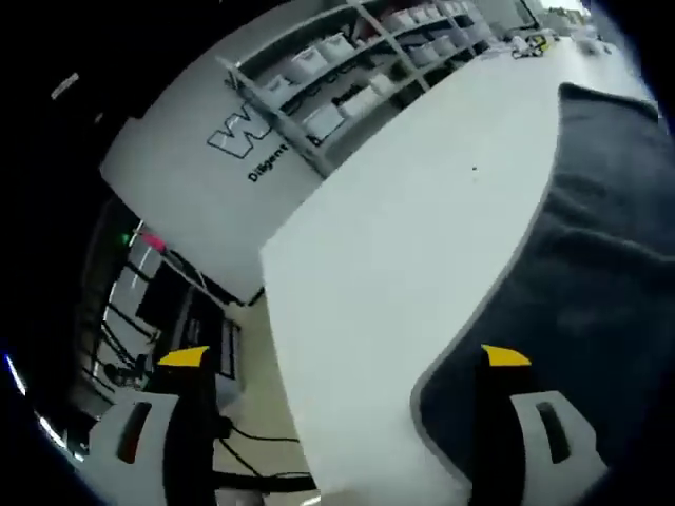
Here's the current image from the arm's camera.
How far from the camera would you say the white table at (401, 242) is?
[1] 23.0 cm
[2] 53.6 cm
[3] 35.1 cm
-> [3]
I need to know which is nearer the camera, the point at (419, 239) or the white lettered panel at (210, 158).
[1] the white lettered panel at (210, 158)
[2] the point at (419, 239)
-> [2]
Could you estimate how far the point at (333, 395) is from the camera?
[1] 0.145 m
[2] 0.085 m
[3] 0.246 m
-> [3]
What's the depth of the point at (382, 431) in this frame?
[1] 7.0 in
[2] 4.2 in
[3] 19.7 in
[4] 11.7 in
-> [1]
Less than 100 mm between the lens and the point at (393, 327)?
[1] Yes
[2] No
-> [2]
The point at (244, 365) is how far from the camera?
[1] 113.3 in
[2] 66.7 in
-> [2]
